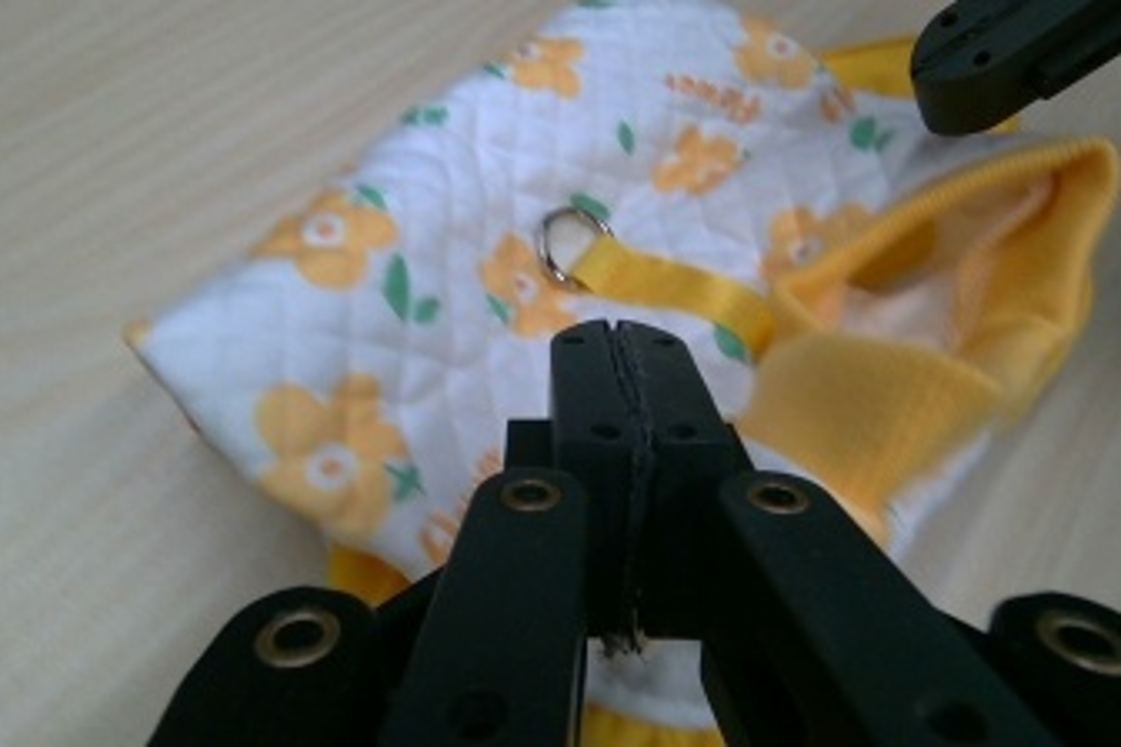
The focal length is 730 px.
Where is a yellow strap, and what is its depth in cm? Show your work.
Location: (635, 278)
Edge pixels: (586, 255), (771, 330)
Apparent size = √((771 − 586)² + (330 − 255)²) = 200 px
True size ≈ 5.0 cm
Depth = focal length × true size / apparent size = 730 × 5.0 / 200 = 18.2 cm
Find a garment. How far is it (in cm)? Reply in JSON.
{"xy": [415, 305], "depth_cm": 14.5}
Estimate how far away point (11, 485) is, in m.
0.150
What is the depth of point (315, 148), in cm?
20.6
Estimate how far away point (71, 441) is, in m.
0.156
